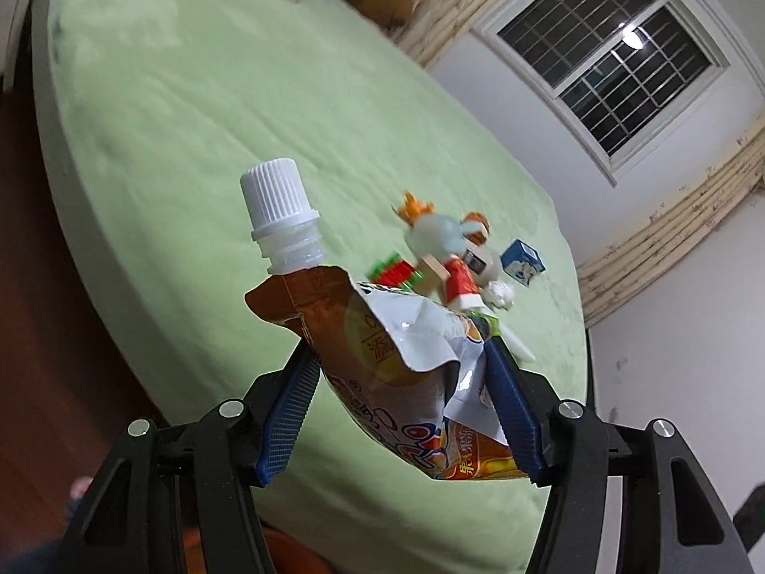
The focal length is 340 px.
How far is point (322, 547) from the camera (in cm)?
17.1
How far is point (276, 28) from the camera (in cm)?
70.9
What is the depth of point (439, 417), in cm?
10.1
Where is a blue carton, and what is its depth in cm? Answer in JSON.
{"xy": [521, 260], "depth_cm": 61.4}
